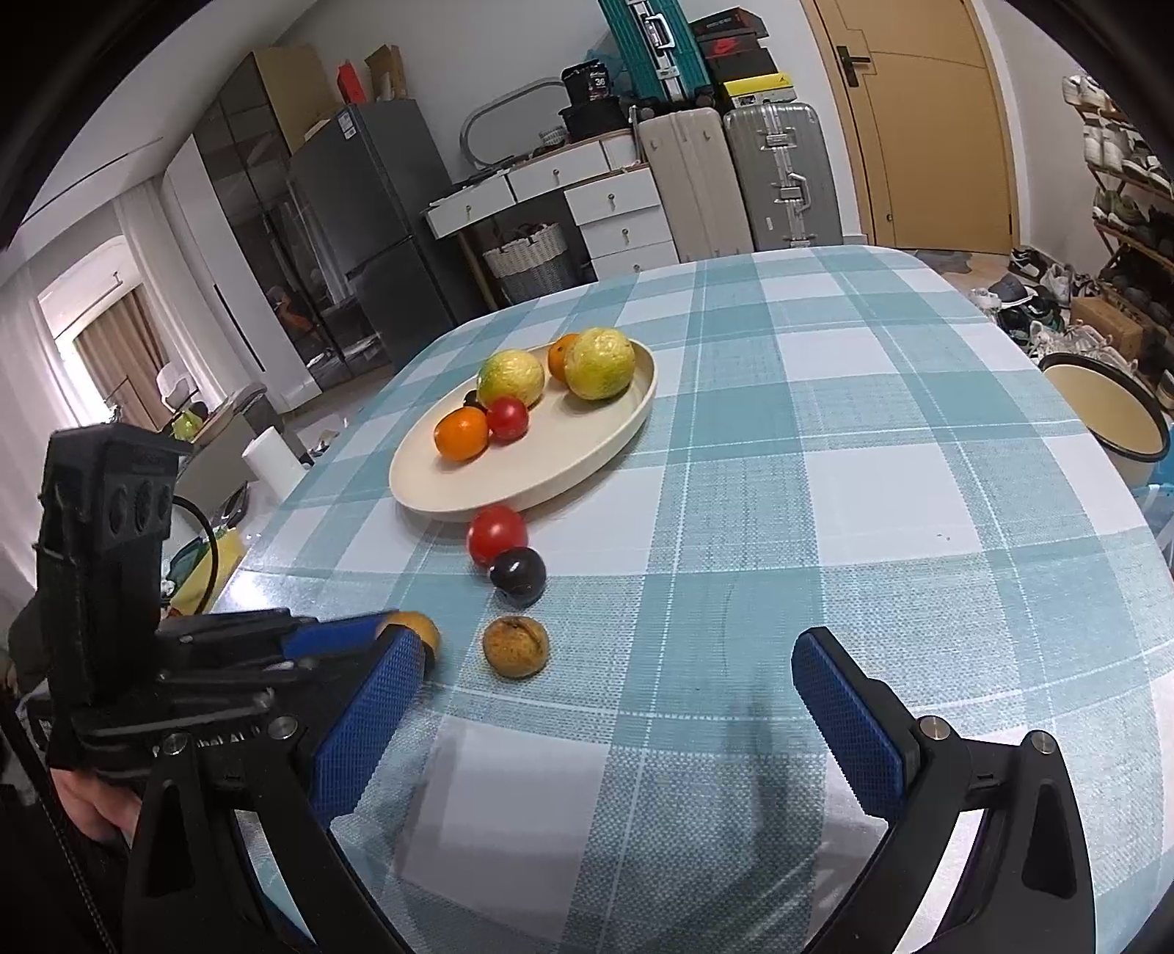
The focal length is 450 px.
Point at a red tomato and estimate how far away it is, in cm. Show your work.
Pixel: (495, 528)
Endpoints: (467, 546), (521, 518)
Span in the image = √((521 − 467)² + (546 − 518)²) = 61 px
Actual span ≈ 2.9 cm
Distance = focal length × actual span / span in the image = 450 × 2.9 / 61 = 21.4 cm
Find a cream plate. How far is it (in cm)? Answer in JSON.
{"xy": [572, 435], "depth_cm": 28.5}
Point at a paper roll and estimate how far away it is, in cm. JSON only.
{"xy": [266, 455], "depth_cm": 55.3}
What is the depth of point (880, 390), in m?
0.228
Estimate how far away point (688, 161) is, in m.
1.218
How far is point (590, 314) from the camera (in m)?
0.472
